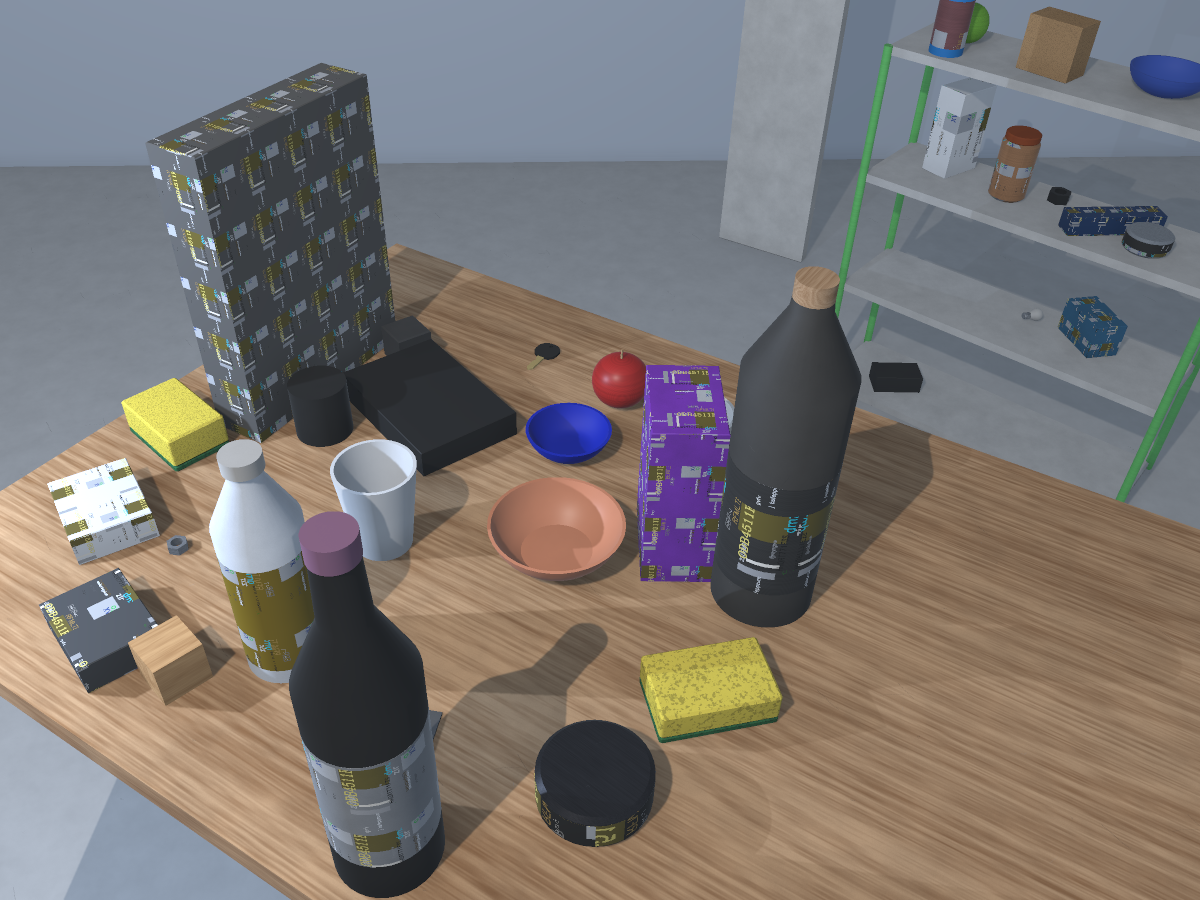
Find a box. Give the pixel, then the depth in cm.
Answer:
(681, 472), 83.9 cm

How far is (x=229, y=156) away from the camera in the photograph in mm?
888

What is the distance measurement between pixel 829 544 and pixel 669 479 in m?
0.204

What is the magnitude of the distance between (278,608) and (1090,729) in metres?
0.625

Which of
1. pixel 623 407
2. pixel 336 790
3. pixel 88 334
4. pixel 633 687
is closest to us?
pixel 336 790

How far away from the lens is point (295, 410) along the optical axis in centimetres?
102.8

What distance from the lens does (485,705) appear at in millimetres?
816

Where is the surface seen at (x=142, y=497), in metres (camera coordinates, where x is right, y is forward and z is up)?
(-0.409, 0.942, -0.042)

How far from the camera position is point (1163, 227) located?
1968mm

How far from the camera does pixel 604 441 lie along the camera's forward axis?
102.4cm

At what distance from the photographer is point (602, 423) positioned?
105.5 centimetres

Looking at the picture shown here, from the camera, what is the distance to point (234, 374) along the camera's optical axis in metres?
1.004

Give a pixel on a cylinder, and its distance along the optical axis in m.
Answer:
(320,405), 1.016 m

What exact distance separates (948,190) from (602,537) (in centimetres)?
151.7

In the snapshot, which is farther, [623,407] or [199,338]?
[623,407]

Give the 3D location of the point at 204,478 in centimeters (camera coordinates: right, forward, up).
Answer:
(-37.8, 100.8, -2.7)

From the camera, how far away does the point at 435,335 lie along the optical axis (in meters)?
1.205

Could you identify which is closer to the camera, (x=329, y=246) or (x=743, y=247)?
(x=329, y=246)

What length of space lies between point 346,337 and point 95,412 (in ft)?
5.046
